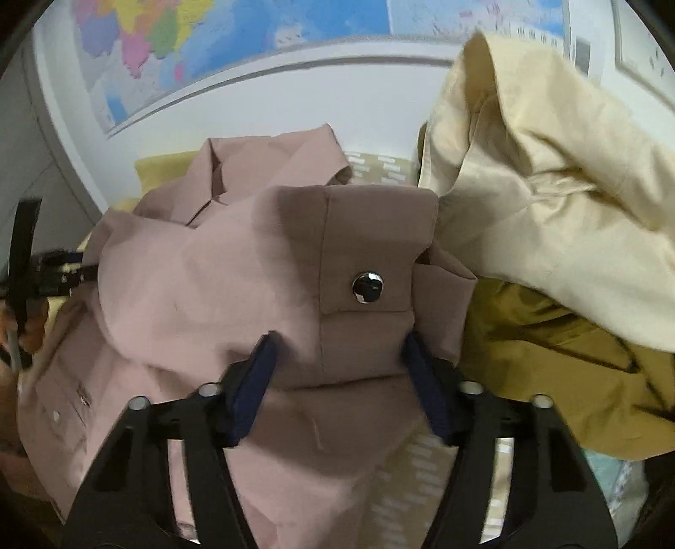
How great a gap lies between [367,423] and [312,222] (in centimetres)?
9.3

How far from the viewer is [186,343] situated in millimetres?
135

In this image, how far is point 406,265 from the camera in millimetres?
108

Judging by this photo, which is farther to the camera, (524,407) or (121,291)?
(121,291)

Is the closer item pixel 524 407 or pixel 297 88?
pixel 524 407

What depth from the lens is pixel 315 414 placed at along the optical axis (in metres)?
0.113

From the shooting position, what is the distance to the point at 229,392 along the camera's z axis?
0.071m

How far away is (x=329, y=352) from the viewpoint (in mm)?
116

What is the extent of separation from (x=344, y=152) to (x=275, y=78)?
0.111 m

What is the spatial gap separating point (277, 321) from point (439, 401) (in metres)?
0.079

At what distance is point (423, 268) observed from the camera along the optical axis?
0.110m

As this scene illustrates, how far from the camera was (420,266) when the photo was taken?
0.361 ft

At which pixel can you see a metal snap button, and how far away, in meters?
(368, 287), 0.108 meters

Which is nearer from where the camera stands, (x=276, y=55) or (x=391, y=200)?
(x=391, y=200)

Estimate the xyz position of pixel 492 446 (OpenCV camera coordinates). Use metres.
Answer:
(0.039, 0.043, 0.046)

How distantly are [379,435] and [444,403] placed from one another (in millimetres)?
51

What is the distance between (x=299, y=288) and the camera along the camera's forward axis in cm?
11.1

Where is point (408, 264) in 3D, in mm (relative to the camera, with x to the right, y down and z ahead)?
(30, -4, 108)
